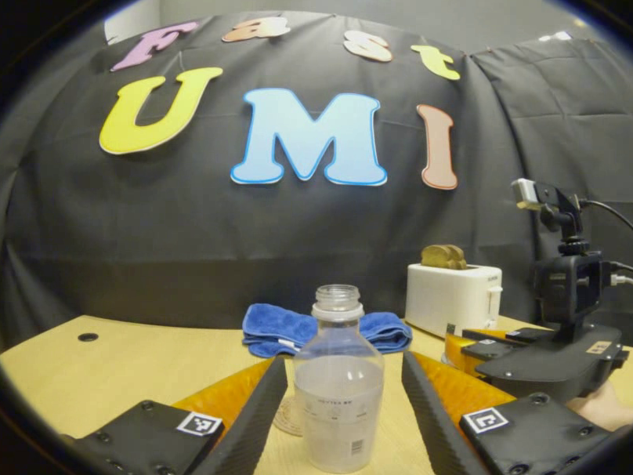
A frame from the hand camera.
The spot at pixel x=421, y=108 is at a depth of 65.5 cm.
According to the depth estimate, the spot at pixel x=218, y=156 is 53.9 cm from the camera.
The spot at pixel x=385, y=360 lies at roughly 39.1 cm from the camera.
